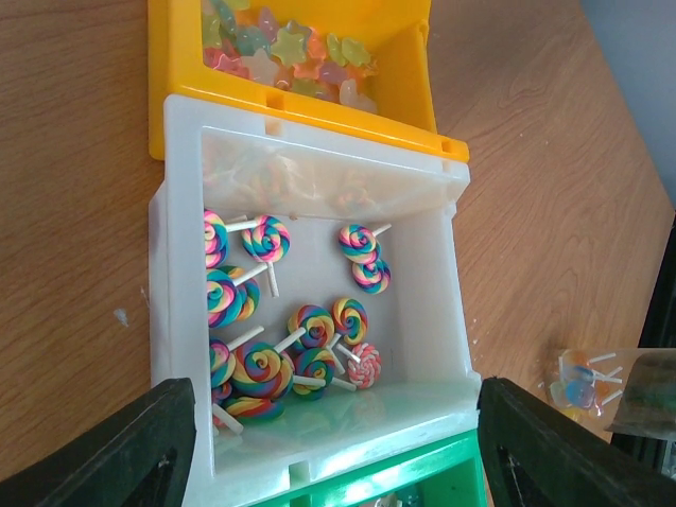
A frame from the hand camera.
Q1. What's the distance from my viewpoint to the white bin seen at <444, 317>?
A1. 23.7cm

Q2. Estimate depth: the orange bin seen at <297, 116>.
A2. 14.9cm

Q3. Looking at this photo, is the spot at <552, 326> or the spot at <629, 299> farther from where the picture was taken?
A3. the spot at <629, 299>

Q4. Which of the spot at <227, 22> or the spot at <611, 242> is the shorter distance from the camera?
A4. the spot at <227, 22>

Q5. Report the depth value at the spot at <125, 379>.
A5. 17.1cm

